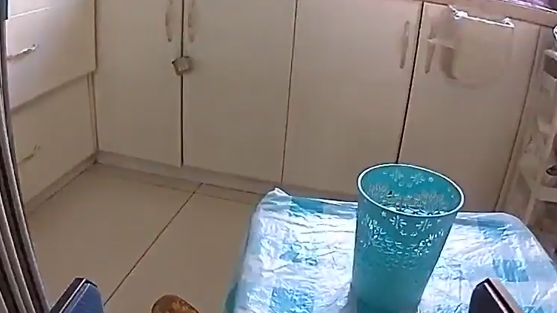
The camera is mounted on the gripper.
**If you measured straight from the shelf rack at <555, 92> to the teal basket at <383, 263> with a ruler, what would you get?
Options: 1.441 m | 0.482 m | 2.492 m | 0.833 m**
0.833 m

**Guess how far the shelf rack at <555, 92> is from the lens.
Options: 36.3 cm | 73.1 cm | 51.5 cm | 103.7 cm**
103.7 cm

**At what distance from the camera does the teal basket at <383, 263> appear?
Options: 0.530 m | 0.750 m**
0.530 m

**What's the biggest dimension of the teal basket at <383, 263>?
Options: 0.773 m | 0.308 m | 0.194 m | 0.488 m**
0.194 m

